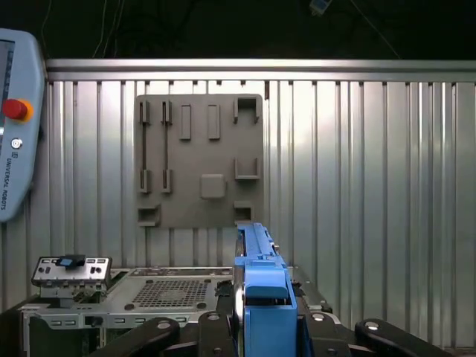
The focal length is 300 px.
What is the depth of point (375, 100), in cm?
49.1
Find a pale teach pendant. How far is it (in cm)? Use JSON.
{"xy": [15, 126], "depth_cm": 44.2}
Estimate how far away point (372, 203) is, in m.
0.49
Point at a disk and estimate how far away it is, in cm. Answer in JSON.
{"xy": [260, 285], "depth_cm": 11.8}
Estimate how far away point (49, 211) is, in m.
0.48
